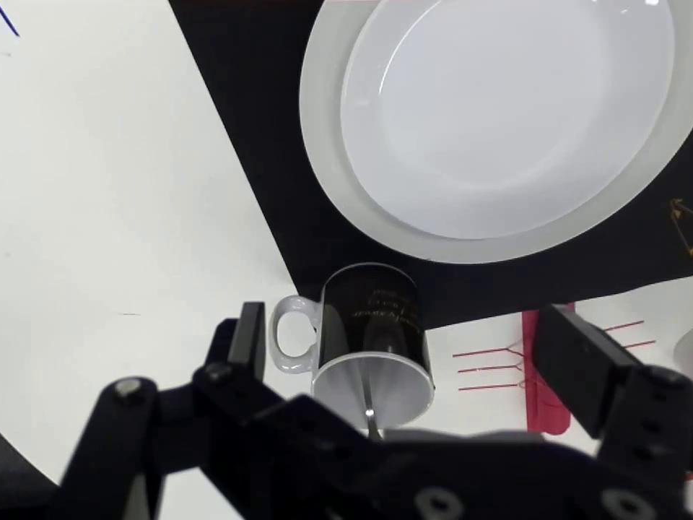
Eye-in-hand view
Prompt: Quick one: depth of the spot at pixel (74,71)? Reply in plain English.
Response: The camera is 0.312 m from the spot at pixel (74,71).

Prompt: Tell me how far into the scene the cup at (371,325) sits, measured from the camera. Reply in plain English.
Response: About 0.353 m.

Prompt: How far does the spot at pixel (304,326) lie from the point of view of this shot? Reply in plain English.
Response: Its depth is about 0.458 m.

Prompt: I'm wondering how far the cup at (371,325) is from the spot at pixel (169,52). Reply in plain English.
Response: They're about 0.227 m apart.

